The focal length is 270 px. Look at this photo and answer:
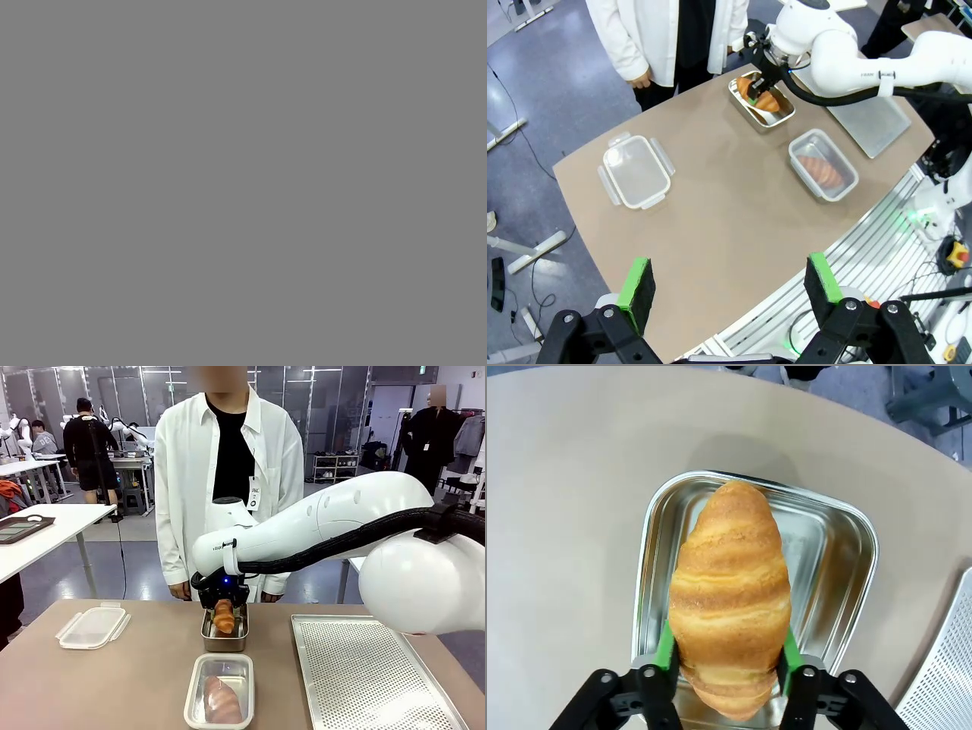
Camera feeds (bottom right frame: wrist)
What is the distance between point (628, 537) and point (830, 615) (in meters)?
0.15

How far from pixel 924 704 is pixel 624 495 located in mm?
390

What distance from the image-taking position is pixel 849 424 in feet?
0.55

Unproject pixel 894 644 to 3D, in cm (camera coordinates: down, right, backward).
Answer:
(8.5, 15.3, -21.4)

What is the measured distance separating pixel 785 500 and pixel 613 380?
6.04 inches

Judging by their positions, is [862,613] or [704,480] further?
[862,613]

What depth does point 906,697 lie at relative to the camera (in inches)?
9.12

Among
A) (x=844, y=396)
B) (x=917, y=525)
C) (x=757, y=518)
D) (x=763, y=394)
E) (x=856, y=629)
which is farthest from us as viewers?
(x=844, y=396)

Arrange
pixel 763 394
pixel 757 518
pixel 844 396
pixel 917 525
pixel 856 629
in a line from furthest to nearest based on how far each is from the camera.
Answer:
pixel 844 396 > pixel 856 629 > pixel 917 525 > pixel 763 394 > pixel 757 518

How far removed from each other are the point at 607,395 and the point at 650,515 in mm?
113

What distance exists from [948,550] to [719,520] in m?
0.21

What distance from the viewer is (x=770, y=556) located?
11.8cm

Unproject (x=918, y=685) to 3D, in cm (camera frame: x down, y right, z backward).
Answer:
(14.6, 20.9, -22.8)

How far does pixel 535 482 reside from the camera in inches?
7.15

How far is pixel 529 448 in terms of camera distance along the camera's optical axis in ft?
0.57

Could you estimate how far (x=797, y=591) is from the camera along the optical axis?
198 millimetres

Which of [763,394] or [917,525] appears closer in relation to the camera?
[763,394]

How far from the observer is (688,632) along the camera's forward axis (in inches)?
4.54

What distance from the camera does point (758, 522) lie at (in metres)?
0.12

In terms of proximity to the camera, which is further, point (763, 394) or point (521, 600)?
point (521, 600)

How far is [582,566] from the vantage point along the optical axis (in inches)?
7.86

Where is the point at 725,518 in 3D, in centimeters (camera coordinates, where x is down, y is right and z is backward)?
(-1.5, -0.2, -11.6)

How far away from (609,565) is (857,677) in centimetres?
18.3
